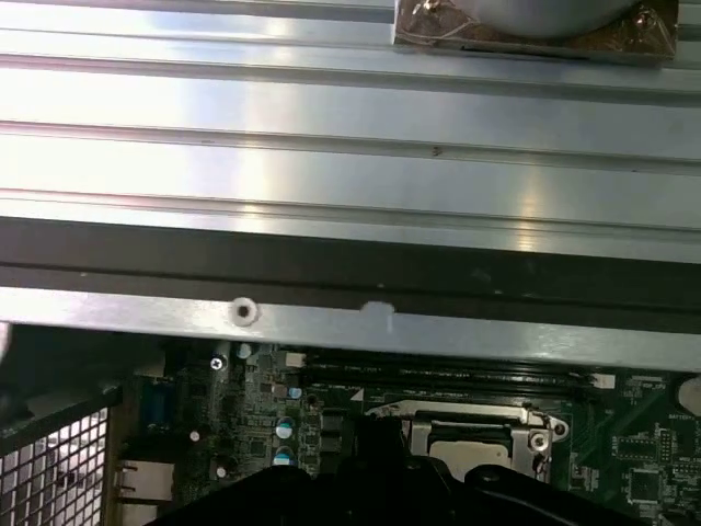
### Would you say pixel column 551, row 158 lies more than 40 cm from where the camera is? Yes or no?
No.

### Using depth, how far is pixel column 551, row 158 from pixel column 540, row 379?
12.8 cm.

### Compute the depth of pixel column 124, row 179 in camera coordinates.
25.3 cm.

### How far does pixel column 124, row 179 sit from pixel column 515, row 42?
23.8 cm.

### For pixel column 599, row 112 and pixel column 540, row 379, which is farther from the camera?
Pixel column 599, row 112.

### Let me know the depth of pixel column 546, row 78.
25.2 cm.

### Estimate the distance between the camera and pixel column 515, row 42.
24.3 cm.

